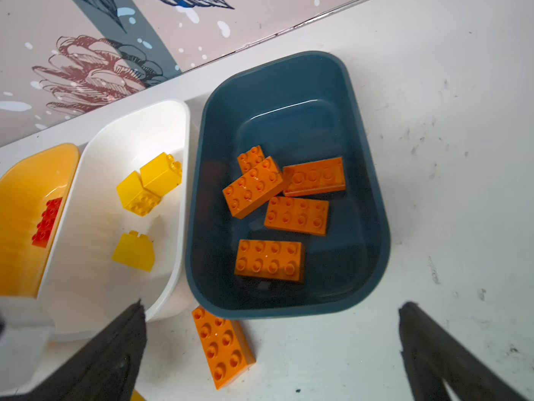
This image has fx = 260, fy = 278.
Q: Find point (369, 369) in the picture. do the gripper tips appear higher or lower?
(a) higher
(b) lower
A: (a) higher
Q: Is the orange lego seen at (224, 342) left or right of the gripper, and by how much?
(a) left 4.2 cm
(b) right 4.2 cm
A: (a) left 4.2 cm
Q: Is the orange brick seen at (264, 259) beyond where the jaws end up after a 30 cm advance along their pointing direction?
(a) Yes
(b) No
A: (b) No
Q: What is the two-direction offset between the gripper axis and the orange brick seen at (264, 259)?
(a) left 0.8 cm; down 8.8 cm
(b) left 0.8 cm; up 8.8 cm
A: (a) left 0.8 cm; down 8.8 cm
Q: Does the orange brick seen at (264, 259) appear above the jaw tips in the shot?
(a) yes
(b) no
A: (a) yes
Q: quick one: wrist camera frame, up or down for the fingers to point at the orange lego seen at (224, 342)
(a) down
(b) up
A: (a) down
